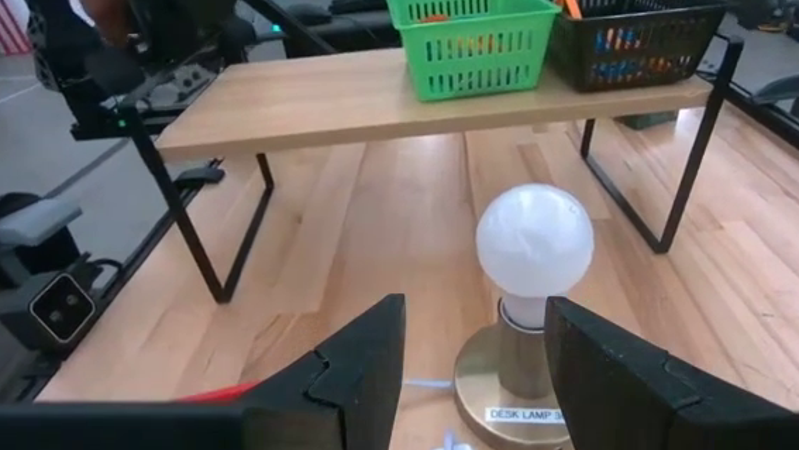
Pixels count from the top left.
How far left or right should I steer the arm to line up with the thin black frame leg at pixel <658, 244>, in metres? Answer: 0.183m right, approximately.
Ignoring left-right and up-down, how far ahead of the fingers along the gripper's axis is the thin black frame leg at pixel <658, 244>, in metres? Answer: Roughly 0.279m ahead of the tips.
